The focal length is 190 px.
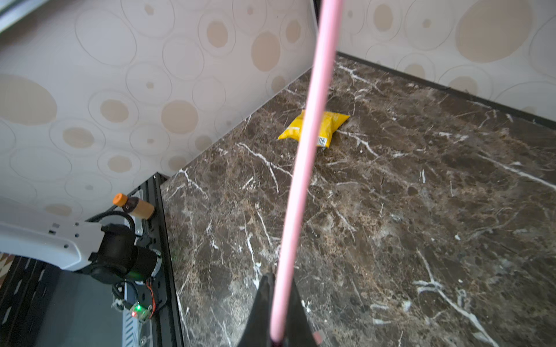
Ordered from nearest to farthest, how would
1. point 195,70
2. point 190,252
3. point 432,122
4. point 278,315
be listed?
point 278,315
point 432,122
point 190,252
point 195,70

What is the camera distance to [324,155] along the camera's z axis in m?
0.45

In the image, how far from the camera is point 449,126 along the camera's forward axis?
0.38 m

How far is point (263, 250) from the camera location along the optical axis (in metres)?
0.38

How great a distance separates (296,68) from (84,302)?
34.96 inches

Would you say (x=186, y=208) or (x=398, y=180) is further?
(x=186, y=208)

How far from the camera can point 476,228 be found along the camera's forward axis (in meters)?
0.28

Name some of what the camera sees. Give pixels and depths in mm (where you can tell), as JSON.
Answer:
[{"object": "yellow snack packet", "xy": [327, 125], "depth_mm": 424}, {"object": "orange-capped bottle", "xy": [135, 206], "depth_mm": 506}, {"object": "cable", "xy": [304, 165]}]

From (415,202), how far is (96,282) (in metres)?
0.75

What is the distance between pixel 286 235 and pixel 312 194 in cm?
35.4

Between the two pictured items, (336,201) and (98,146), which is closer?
(336,201)

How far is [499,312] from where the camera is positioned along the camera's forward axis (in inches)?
9.28

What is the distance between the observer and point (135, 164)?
61.9cm

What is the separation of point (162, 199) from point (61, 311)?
0.34 metres

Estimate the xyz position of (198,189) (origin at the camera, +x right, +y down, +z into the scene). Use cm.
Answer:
(-22.2, 4.7, 54.6)

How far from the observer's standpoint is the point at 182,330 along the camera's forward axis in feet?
1.18

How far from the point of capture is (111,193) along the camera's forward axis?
631 millimetres

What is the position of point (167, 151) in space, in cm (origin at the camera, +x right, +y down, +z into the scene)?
(-36.5, -6.1, 64.6)
